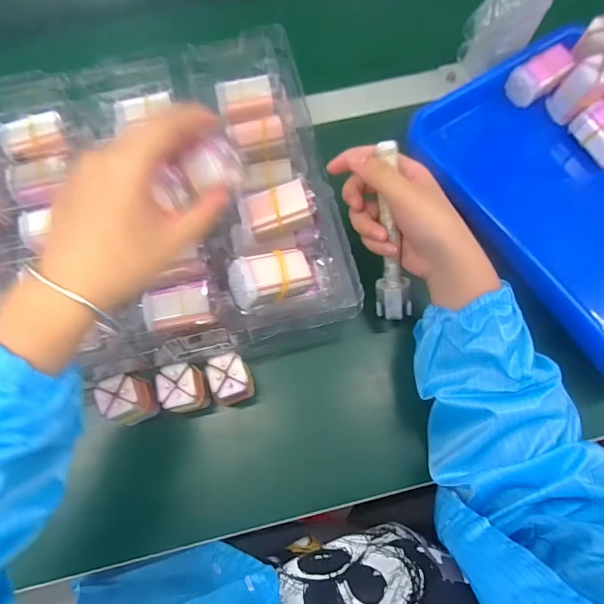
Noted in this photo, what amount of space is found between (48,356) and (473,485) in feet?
0.972

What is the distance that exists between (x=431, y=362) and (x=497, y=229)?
0.521ft

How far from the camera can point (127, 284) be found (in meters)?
0.248

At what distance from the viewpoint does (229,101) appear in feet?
1.387

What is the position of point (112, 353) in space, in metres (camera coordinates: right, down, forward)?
(-0.157, 0.043, 0.347)

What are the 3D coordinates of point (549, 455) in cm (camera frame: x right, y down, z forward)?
(17.4, 10.8, 30.1)

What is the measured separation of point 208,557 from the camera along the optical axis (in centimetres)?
36.4

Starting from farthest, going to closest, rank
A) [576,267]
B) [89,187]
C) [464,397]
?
[576,267]
[464,397]
[89,187]

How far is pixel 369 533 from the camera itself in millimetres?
305

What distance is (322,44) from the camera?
4.365 feet

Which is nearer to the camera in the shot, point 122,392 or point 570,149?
point 122,392

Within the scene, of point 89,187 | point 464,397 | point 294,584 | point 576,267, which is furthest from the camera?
point 576,267

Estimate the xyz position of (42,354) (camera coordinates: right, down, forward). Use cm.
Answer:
(-14.2, 2.9, 22.6)

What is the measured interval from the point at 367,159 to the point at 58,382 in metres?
0.261

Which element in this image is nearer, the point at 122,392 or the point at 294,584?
the point at 294,584

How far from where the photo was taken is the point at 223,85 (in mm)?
423

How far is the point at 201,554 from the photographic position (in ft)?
1.239

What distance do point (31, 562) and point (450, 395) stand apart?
379 mm

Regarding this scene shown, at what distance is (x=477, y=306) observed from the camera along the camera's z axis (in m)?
0.327

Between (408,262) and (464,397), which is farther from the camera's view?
(408,262)

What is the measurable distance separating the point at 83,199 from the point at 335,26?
4.306 feet

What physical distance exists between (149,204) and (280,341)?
0.217 m

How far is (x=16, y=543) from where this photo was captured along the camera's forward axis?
226 millimetres
